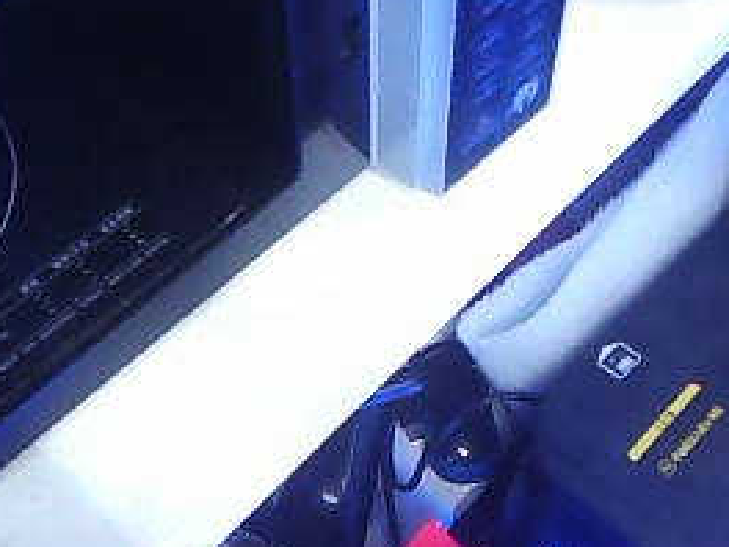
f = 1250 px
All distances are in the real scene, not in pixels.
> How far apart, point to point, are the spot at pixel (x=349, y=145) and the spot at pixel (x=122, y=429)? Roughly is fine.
6 in
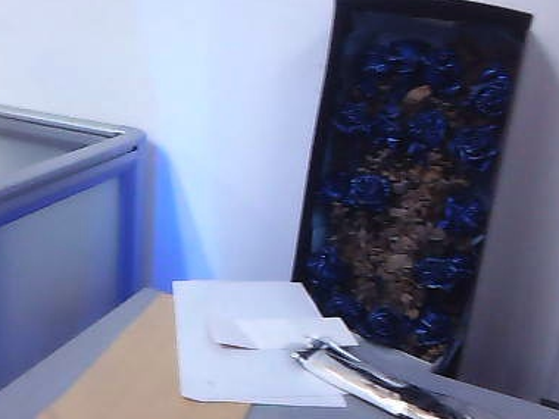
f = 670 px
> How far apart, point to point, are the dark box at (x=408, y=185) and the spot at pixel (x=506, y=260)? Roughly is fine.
7 in
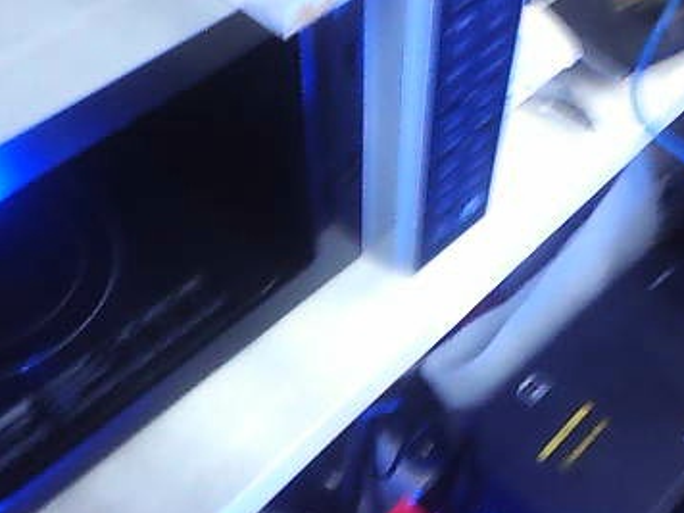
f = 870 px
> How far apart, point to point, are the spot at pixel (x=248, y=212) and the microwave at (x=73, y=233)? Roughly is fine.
4 in
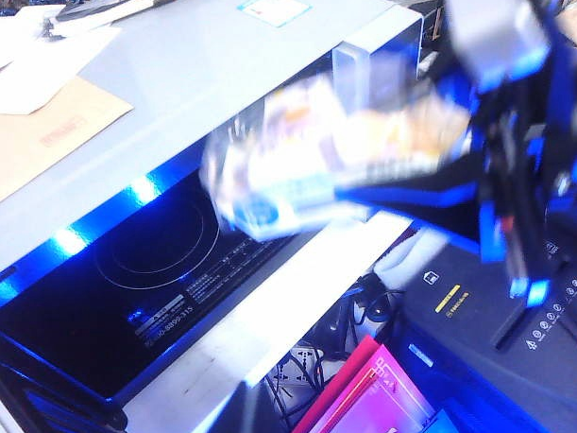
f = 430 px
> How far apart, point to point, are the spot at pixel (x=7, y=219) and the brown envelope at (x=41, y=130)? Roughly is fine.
3 in
